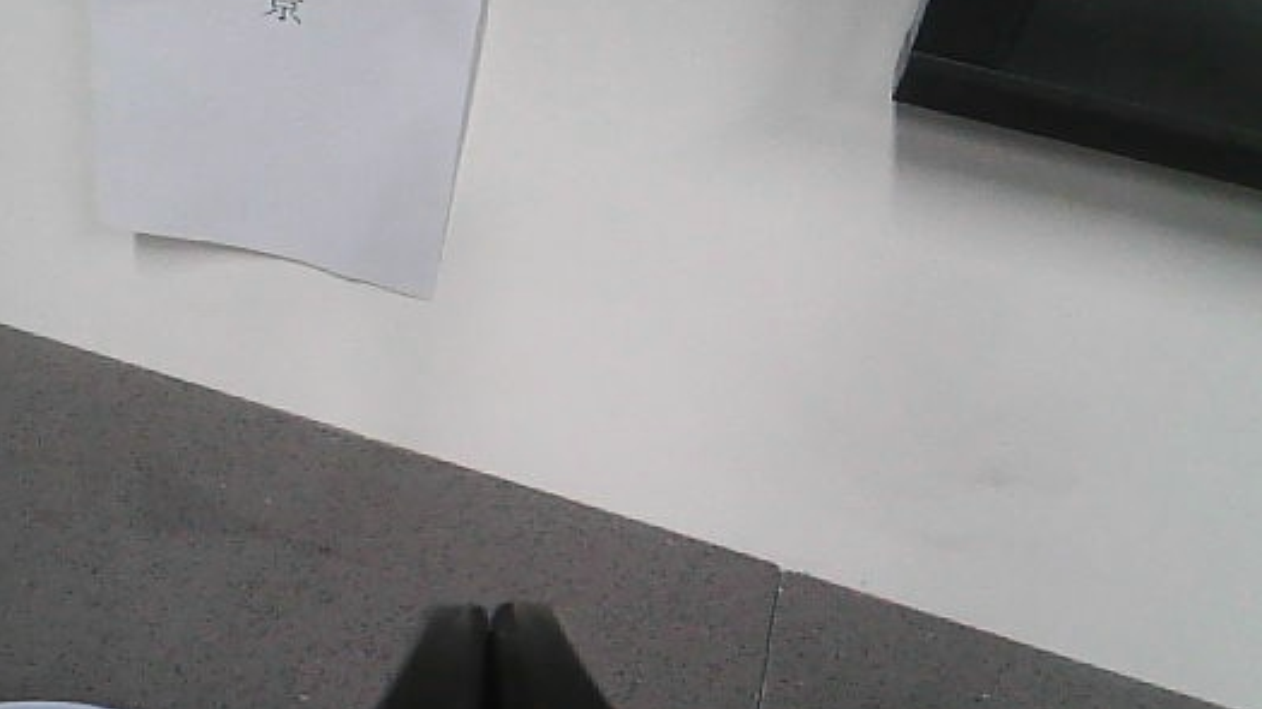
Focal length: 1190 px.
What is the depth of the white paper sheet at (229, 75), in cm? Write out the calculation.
Actual size ≈ 21.3 cm
Edge pixels: (94, 75), (472, 75)
Apparent size = 472 - 94 = 378 px
Depth = focal length · actual size / apparent size = 1190 · 21.3 / 378 = 67.1 cm
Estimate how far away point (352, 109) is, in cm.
65.5
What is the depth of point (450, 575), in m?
0.686
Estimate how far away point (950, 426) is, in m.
0.652
